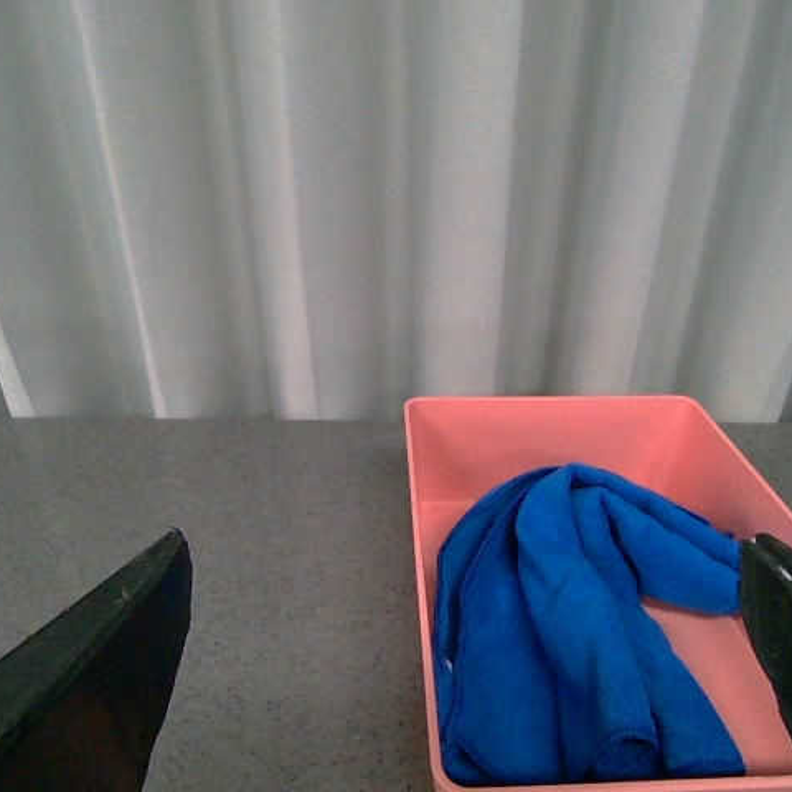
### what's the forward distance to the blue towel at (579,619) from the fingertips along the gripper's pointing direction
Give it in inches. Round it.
Estimated 8 in.

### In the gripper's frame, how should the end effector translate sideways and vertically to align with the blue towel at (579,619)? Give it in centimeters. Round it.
Move the gripper 10 cm to the right and 24 cm down.

